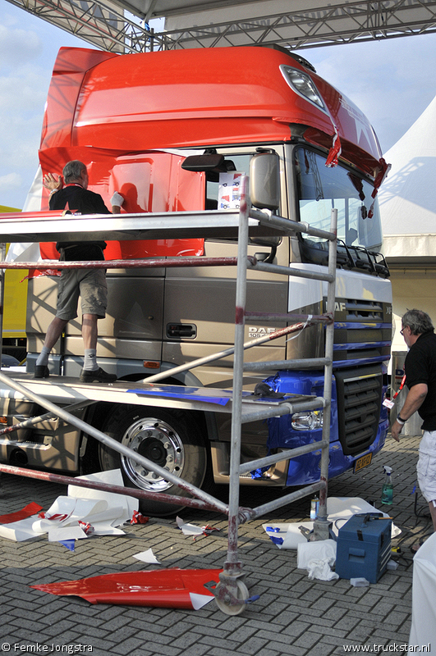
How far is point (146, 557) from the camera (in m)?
4.098
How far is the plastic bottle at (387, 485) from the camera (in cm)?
546.5
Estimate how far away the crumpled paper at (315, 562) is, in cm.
406.2
